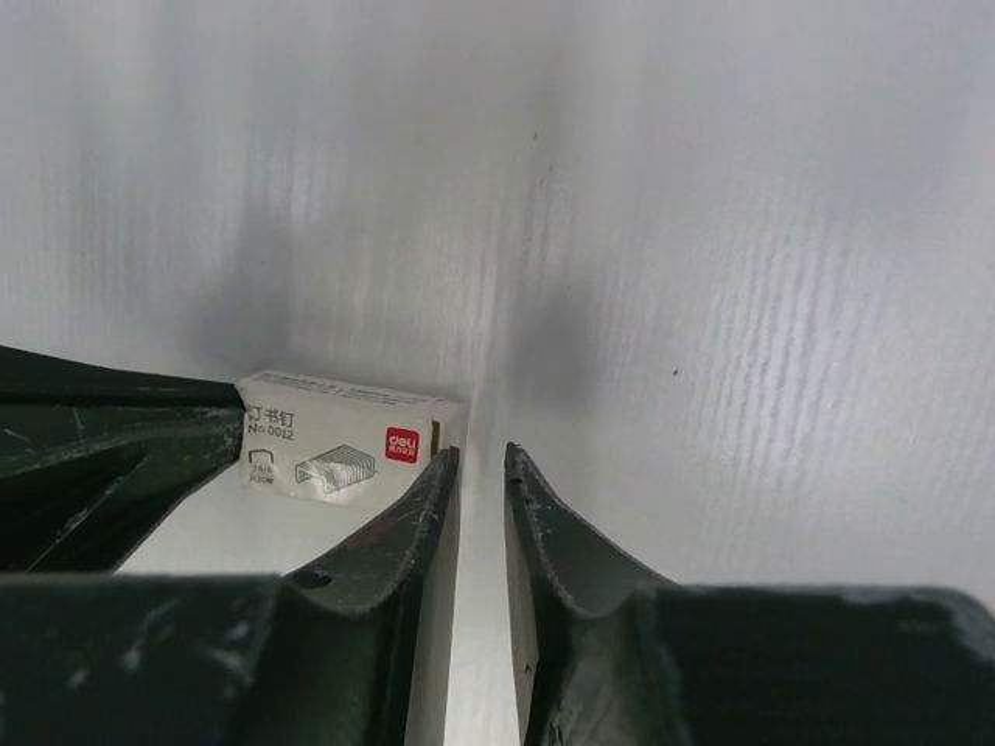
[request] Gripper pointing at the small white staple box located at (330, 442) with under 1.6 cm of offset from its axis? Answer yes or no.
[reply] No
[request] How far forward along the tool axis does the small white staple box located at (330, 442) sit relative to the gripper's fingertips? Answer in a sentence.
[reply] Moving straight along its axis, the tool tip reaches the level of the small white staple box located at (330, 442) after 0.6 cm.
